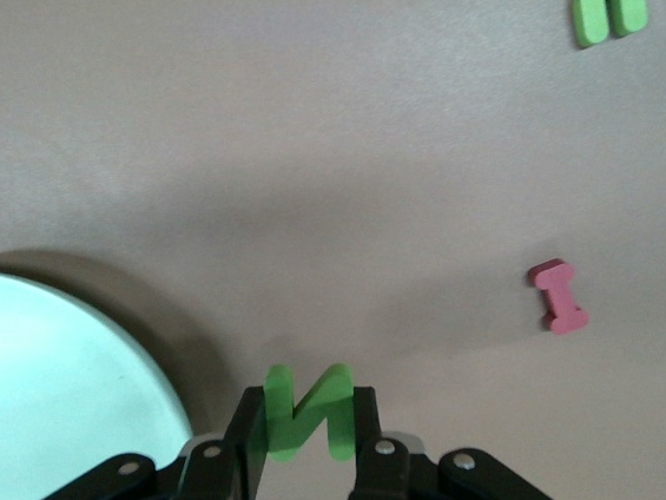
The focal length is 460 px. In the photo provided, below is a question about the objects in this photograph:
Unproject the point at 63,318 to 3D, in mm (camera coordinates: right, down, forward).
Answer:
(-131, 33, 222)

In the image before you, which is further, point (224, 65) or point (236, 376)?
point (236, 376)

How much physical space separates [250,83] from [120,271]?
10.8 cm

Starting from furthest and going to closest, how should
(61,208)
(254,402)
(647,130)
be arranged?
1. (61,208)
2. (647,130)
3. (254,402)

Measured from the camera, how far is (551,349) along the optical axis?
0.21m

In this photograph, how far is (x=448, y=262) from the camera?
20.7cm

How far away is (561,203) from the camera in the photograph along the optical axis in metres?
0.20

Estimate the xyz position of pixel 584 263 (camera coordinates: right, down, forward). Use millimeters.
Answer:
(113, 6, 203)

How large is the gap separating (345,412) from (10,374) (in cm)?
18.9

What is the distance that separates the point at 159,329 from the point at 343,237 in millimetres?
102

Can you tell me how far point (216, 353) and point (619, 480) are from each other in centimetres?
21.4

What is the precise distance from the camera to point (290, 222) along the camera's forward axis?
0.681 ft

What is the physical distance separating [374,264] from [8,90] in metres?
0.18

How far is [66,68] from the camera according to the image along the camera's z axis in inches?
7.78

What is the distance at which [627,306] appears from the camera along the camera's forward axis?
0.21m

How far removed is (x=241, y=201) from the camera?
20.7 centimetres

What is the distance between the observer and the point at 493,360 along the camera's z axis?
21.8 centimetres

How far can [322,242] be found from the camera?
0.21 metres

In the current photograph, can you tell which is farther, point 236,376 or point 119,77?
point 236,376

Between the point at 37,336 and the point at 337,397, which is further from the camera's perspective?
the point at 37,336

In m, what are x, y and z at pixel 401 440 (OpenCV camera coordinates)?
(0.020, 0.055, 0.132)

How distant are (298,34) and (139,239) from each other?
0.385ft

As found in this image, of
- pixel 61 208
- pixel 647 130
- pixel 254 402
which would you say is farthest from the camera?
pixel 61 208
